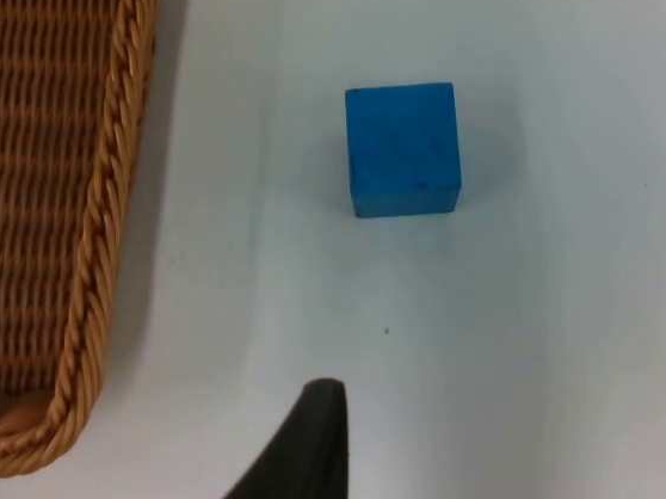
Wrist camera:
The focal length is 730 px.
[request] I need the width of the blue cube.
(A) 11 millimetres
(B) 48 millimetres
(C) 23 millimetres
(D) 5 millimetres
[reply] B
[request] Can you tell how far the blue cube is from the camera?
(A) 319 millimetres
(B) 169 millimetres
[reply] A
